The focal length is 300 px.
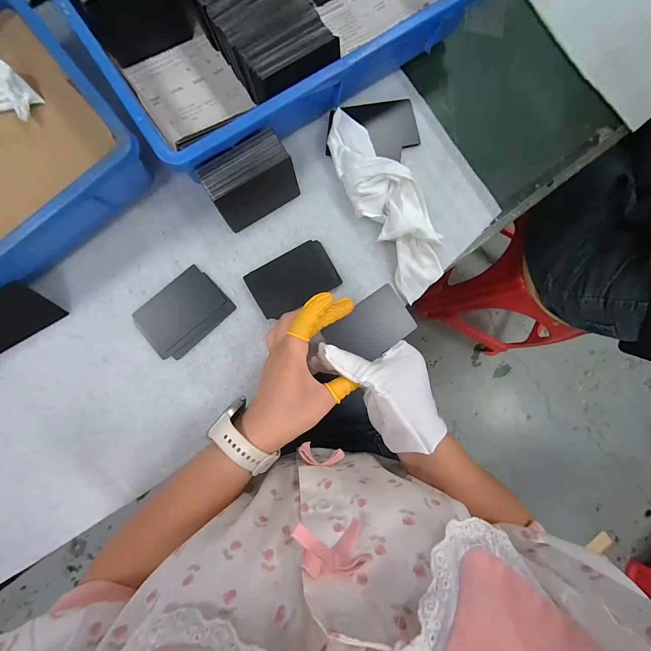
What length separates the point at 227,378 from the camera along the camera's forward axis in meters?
0.326

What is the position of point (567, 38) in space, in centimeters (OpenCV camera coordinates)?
(29.4, -34.8, 36.6)

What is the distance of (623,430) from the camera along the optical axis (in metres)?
1.090

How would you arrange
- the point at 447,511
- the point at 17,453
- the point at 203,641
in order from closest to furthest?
the point at 203,641
the point at 447,511
the point at 17,453

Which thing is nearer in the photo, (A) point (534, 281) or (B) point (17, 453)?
(B) point (17, 453)

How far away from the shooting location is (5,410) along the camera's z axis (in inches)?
12.32

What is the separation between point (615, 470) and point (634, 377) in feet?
1.129

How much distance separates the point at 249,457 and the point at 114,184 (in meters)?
0.265

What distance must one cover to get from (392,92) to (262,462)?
0.419 meters

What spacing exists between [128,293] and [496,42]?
0.515 m

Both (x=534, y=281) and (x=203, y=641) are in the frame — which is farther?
(x=534, y=281)

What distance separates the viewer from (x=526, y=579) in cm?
17.5

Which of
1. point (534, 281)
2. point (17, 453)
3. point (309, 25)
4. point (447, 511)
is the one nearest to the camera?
point (447, 511)

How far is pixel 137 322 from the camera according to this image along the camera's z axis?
1.048 ft

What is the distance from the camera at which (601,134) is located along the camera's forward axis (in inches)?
14.44

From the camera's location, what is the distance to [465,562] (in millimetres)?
176

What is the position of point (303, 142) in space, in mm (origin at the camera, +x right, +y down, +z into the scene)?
(-24, -205, 337)

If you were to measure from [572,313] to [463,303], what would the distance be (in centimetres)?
34.3

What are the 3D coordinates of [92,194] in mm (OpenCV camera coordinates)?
(-199, -112, 257)

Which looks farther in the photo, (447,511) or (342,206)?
(342,206)

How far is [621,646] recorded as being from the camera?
0.147m

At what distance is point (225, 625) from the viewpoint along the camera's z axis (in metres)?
0.154

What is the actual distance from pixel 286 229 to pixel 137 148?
14.7 cm
